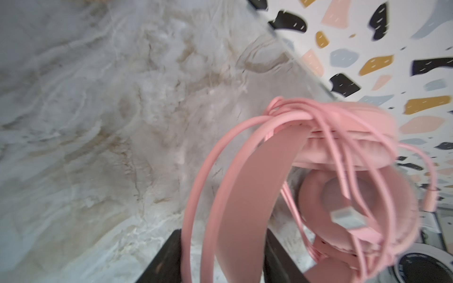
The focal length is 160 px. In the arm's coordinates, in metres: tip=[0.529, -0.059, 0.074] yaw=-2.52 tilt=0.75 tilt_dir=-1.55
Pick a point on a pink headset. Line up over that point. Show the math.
Pink headset: at (338, 139)
Spot straight below the gripper: (222, 240)
Error right in the picture ≈ 0.081 m
Error up in the picture ≈ 0.059 m
Picture right, in the arm's axes = (cos(yaw), sin(yaw)) = (cos(-2.52), sin(-2.52)) = (-0.813, -0.582)
Picture up, in the arm's axes = (-sin(yaw), cos(yaw)) = (0.582, -0.813)
Move = error right × picture right + error up × picture up = 0.081 × (-0.813, -0.582) + 0.059 × (0.582, -0.813) = (-0.032, -0.095) m
Target = tip + move = (0.529, -0.059) + (-0.032, -0.095) = (0.497, -0.154) m
Length of the move = √((-0.032)² + (-0.095)²) = 0.100 m
Lined up before the move (within 0.02 m)? 0.100 ≥ 0.02, so no
